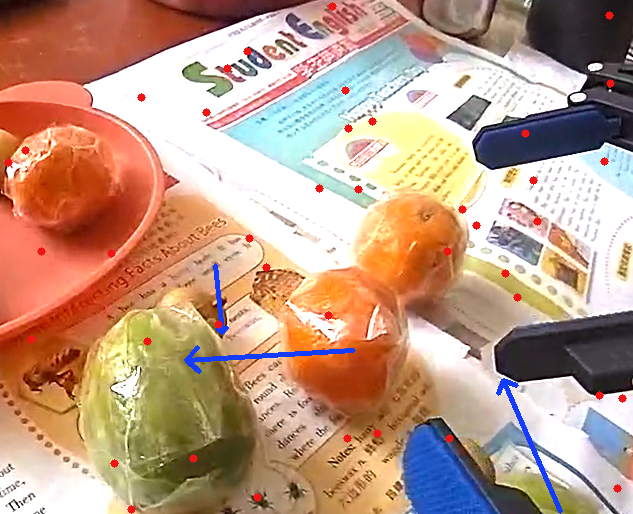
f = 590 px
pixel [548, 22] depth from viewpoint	47cm
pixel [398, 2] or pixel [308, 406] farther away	pixel [398, 2]
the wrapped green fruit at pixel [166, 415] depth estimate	12cm
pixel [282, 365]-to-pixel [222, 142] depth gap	8cm
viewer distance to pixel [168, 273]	20cm
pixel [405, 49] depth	40cm
